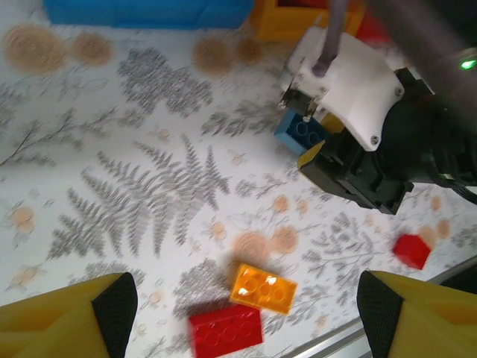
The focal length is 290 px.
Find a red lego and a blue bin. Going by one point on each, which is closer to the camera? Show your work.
Red lego: pixel (220, 332), depth ≈ 24.8 cm
Blue bin: pixel (135, 14), depth ≈ 22.0 cm
Compare the depths: 22.0 < 24.8
Answer: blue bin
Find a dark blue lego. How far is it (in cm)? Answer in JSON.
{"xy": [300, 136], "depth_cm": 27.0}
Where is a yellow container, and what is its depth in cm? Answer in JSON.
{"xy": [276, 22], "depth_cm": 27.1}
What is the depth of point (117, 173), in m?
0.244
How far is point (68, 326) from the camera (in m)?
0.061
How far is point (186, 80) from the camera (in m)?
0.273
